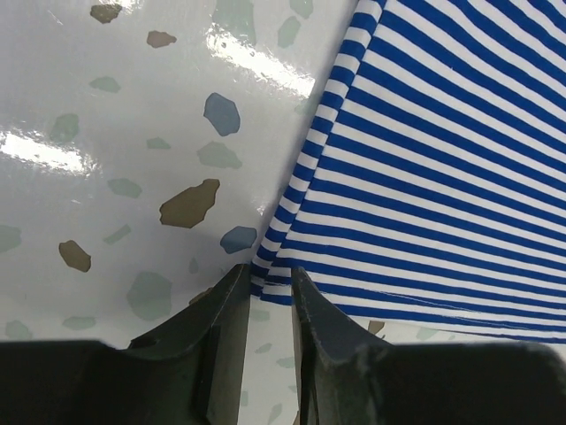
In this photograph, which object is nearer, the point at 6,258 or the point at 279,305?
the point at 6,258

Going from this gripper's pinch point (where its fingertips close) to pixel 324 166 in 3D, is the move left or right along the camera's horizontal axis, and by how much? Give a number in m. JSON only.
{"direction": "right", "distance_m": 0.023}

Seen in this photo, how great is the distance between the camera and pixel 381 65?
14.0cm

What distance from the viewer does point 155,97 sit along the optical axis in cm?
11.7

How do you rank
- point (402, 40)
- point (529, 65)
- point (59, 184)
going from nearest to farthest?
point (59, 184)
point (402, 40)
point (529, 65)

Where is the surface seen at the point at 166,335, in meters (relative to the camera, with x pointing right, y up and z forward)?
(-0.027, -0.026, 0.076)

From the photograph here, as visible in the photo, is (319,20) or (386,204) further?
(386,204)

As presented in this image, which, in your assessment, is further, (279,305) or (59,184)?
(279,305)

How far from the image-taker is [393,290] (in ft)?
0.619

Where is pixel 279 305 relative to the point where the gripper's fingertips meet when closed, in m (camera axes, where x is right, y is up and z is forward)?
(0.003, -0.019, 0.018)

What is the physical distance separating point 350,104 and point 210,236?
79mm

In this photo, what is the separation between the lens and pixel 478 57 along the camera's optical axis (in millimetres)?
154

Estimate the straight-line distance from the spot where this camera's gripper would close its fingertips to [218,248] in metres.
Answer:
0.024

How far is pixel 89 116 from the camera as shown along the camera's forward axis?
11.3cm

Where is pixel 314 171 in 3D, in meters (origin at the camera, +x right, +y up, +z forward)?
(0.011, 0.019, 0.145)

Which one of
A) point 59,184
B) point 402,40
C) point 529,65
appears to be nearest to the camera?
point 59,184

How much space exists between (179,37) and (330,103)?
2.35 inches

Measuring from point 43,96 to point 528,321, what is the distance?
1.013ft

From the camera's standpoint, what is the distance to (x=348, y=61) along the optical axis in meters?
0.133

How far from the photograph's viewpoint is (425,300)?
0.660 ft

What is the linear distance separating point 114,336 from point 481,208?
194 mm

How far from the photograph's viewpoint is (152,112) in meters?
0.118

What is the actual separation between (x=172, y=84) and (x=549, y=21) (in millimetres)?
174

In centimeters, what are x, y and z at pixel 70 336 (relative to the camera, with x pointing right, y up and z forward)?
(-8.7, -4.8, 13.6)

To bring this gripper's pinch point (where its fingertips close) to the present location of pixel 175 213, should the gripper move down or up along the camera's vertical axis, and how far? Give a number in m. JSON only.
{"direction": "up", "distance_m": 0.025}

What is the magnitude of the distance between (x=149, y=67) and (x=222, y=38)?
1.04 inches

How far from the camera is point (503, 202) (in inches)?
7.65
